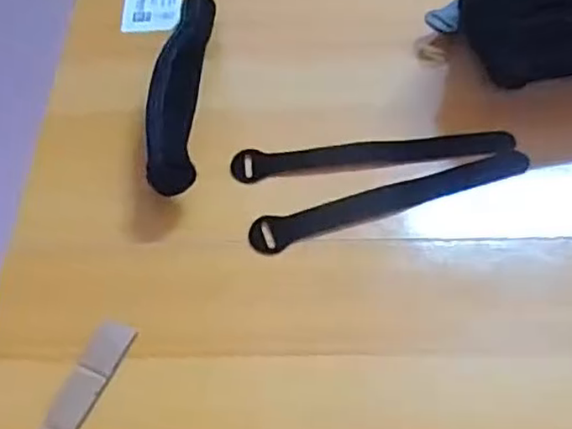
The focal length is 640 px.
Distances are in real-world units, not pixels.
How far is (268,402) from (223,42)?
29.7cm

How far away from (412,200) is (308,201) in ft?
0.233

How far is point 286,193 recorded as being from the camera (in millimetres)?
442

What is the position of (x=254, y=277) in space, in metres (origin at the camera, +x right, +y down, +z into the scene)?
(-0.020, 0.041, 0.420)

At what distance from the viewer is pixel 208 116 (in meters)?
0.477

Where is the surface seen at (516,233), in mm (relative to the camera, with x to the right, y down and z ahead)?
(150, 13, 423)

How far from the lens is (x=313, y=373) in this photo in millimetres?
414

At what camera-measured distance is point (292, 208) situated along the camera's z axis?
1.414 ft

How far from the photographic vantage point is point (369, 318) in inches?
16.44

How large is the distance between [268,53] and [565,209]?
0.260 metres

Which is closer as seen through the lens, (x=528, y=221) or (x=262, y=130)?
(x=528, y=221)

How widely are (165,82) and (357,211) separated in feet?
0.530

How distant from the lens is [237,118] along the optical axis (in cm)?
47.5

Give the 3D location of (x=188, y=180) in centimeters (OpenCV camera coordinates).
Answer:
(-6.4, -2.2, 42.4)

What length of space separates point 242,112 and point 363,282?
0.157m

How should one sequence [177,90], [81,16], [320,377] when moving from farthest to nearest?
[81,16] → [177,90] → [320,377]

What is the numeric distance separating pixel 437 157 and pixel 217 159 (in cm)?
15.5

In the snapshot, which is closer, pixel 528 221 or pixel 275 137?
pixel 528 221

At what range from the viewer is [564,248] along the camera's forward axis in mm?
415

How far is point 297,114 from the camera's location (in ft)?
1.596

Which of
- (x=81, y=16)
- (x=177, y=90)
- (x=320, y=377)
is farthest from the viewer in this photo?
(x=81, y=16)

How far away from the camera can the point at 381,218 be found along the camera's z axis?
0.435m
